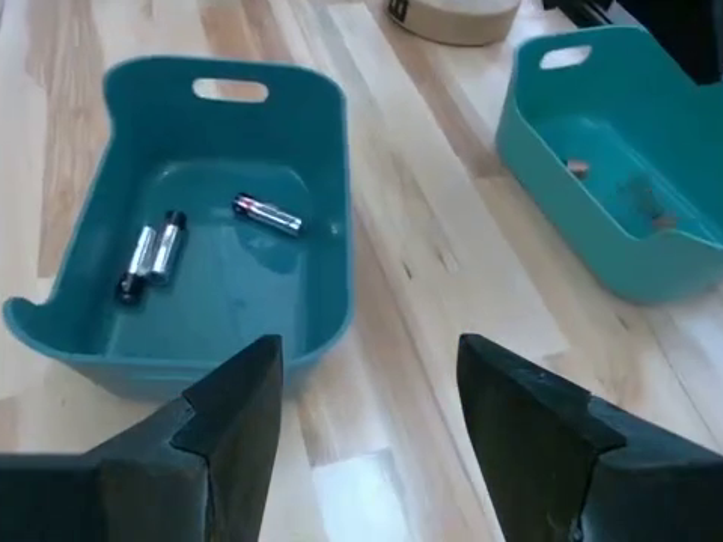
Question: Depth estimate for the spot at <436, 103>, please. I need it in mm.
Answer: 442

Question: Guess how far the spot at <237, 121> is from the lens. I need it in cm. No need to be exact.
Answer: 33

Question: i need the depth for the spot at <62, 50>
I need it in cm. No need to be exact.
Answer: 41

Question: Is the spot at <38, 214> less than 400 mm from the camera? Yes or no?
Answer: Yes.

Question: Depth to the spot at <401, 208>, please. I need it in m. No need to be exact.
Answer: 0.36

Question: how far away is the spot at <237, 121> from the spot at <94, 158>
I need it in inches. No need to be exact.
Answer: 4

